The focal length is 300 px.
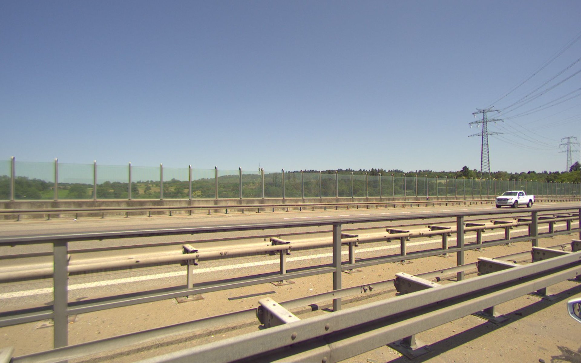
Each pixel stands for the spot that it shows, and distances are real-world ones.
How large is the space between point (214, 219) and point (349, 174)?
17.5 m

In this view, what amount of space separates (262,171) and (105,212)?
11.7 meters

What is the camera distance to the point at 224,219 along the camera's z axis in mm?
17572

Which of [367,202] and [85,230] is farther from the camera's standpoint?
[367,202]

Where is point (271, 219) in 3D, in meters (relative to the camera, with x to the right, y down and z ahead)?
(-1.15, 1.91, 16.50)

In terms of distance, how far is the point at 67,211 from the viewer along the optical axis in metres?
18.5

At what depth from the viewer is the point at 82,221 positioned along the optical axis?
1602 cm

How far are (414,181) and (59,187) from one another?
1326 inches

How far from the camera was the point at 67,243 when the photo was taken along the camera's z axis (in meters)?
8.91

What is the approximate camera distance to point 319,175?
93.4 ft

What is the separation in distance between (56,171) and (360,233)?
67.1 feet

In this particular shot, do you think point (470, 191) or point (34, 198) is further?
point (470, 191)

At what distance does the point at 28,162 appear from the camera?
17.7 m

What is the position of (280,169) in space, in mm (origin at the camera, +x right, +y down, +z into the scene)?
(-1067, -1227, 26604)

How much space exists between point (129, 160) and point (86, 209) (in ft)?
13.5

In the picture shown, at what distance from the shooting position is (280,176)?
26483 millimetres

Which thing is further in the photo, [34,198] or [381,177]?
[381,177]

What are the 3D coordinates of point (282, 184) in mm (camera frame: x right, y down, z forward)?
(-946, 75, 26458)

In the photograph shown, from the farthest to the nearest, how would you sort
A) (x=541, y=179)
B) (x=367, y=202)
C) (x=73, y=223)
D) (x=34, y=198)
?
(x=541, y=179) > (x=367, y=202) > (x=34, y=198) > (x=73, y=223)

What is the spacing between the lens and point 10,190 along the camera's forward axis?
17.3 m

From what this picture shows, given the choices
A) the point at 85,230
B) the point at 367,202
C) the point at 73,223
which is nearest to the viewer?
the point at 85,230

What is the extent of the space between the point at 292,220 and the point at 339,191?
47.6ft

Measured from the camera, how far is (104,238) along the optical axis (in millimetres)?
9804
